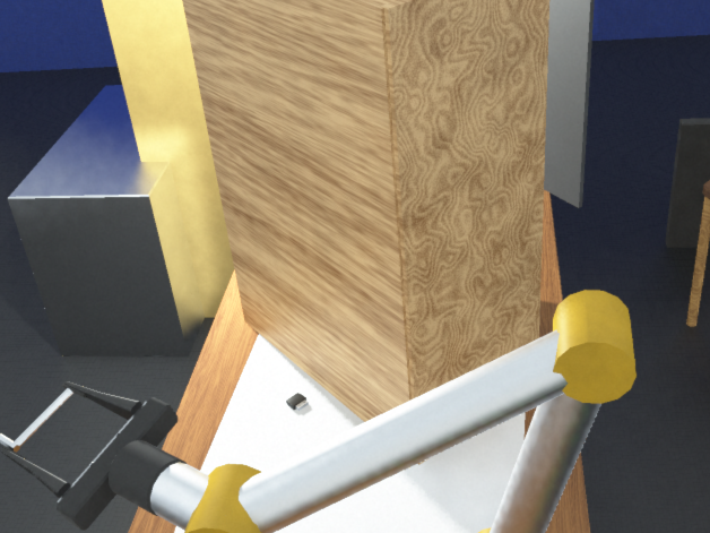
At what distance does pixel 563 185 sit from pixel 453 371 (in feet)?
1.71

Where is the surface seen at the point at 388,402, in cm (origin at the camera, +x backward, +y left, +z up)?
(-116.3, -4.3, -17.4)

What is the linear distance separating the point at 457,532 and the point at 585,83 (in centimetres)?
71.3

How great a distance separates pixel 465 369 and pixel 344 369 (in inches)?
6.89

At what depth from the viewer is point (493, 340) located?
1162 millimetres

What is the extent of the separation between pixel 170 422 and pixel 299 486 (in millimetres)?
182

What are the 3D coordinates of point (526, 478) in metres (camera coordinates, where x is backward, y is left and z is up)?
(-0.796, -0.151, -0.186)

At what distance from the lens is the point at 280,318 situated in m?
1.34

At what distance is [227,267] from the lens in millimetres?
2771

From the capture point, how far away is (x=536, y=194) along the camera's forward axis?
1.09 m

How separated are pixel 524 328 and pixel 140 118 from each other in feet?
5.35

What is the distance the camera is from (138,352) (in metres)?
2.75

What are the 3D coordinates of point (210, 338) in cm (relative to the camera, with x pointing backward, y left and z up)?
(-143.5, 22.7, -11.4)

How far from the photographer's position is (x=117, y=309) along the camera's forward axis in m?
2.66

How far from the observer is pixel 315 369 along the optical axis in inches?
51.56

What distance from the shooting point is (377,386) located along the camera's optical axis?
117.1 centimetres

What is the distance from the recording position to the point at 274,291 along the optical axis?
4.323ft
